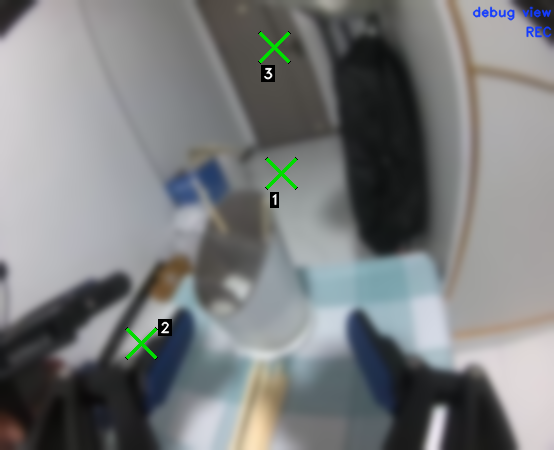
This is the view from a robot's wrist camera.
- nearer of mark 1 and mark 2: mark 2
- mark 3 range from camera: 1.9 m
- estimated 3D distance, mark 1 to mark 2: 1.5 m
